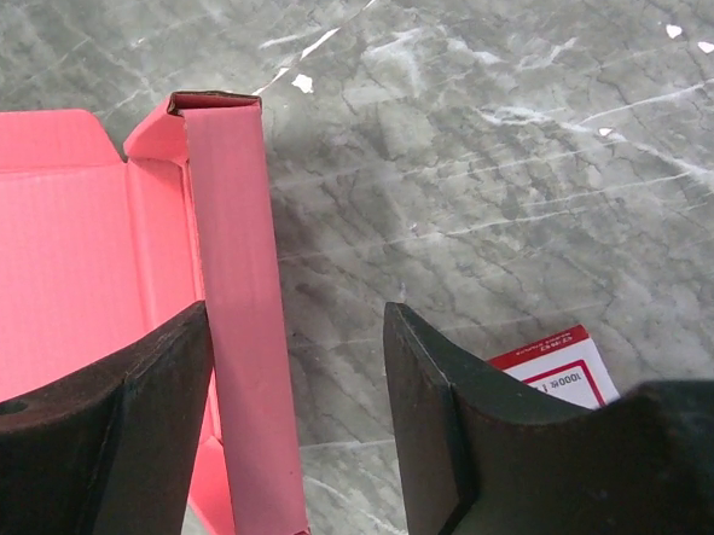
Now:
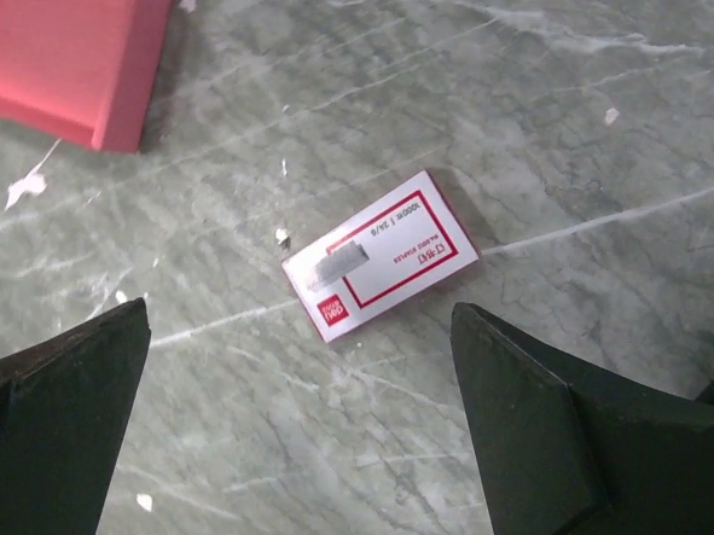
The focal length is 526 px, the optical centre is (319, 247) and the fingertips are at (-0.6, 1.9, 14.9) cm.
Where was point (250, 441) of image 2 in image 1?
out of view
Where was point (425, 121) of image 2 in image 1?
[584, 271]
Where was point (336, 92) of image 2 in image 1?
[479, 219]
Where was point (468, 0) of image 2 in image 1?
[654, 147]
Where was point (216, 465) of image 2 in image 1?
out of view
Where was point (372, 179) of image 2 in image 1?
[510, 324]
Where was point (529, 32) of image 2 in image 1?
out of view
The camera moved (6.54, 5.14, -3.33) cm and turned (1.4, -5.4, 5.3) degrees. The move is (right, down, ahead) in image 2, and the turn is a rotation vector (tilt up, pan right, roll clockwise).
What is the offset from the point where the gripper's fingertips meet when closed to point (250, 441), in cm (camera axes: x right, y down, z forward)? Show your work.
In image 1: out of view, so can't triangulate
Depth by eye ≈ 24.2 cm
Right of the camera = (x − centre x) × depth / focal length = (250 − 319) × 24.2 / 526 = -3.2 cm
Down from the camera = (y − centre y) × depth / focal length = (441 − 247) × 24.2 / 526 = 8.9 cm
From the fingertips = (right, down, depth) − fingertips = (-3.2, 8.9, 24.2) − (-0.6, 1.9, 14.9) = (-2.6, 7.0, 9.3) cm
Between the fingers? no
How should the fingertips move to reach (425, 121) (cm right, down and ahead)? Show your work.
In image 1: (584, 271)
Lens distortion: small
With the camera's turn undone = (584, 271) rotated by (-1.4, 5.4, -5.3) degrees = (651, 257)
Disparity in x = 651 − 425 = 226 px
Pixels from centre = 651 − 319 = 332 px
Depth = (focal length × move right − pixels from centre × move ahead) / disparity = (526 × 6.54 − 332 × (-3.33)) / 226 = (3440.04 − (-1105.56)) / 226 = 4545.6 / 226 = 20.1 cm
Right of the camera = (x − centre x) × depth / focal length = (425 − 319) × 20.1 / 526 = 4.1 cm
Down from the camera = (y − centre y) × depth / focal length = (121 − 247) × 20.1 / 526 = -4.8 cm
From the fingertips = (right, down, depth) − fingertips = (4.1, -4.8, 20.1) − (-0.6, 1.9, 14.9) = (4.7, -6.7, 5.2) cm
Between the fingers? no
